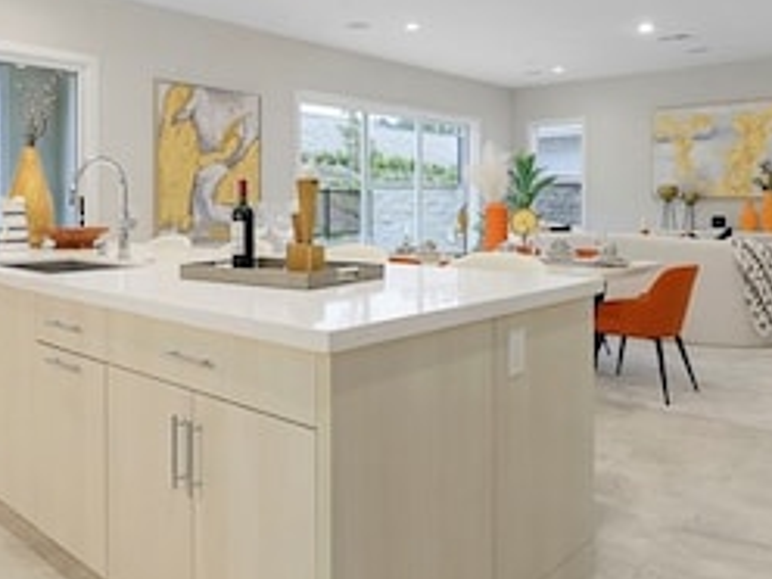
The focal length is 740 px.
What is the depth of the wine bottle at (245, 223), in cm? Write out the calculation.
Endpoints: (243, 178), (244, 268)
Actual span: about 25.7 cm
Span in the image = sqrt((244 - 243)^2 + (268 - 178)^2) = 90 px
Depth = focal length * actual span / span in the image = 740 * 25.7 / 90 = 211.3 cm
